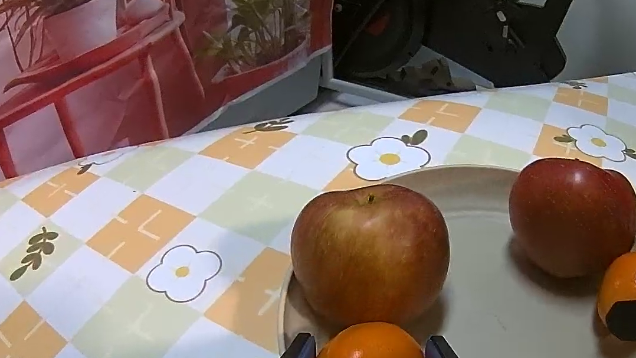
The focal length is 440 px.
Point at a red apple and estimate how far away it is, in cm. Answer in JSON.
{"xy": [368, 250], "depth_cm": 16.2}
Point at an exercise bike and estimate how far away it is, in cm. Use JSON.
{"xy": [387, 13], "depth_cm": 112.7}
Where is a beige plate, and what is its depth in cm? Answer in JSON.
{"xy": [499, 309], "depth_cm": 20.6}
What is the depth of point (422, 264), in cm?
16.7
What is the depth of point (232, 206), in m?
0.27
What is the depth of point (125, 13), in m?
0.60
